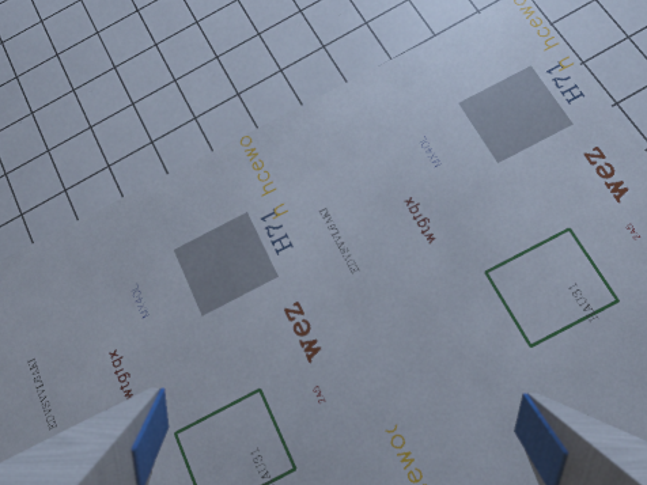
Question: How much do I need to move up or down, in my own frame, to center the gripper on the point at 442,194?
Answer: 32 mm up.

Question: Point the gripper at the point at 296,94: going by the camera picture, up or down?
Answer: Head up to aim at the point at 296,94.

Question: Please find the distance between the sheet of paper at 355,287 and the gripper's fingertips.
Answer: Looks like 68 mm.

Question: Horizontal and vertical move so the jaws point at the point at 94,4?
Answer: Just 111 mm to the left and 110 mm up.

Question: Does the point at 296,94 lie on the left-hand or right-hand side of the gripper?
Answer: left

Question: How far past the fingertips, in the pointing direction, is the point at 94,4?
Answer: Looks like 151 mm.

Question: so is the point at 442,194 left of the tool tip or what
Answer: no

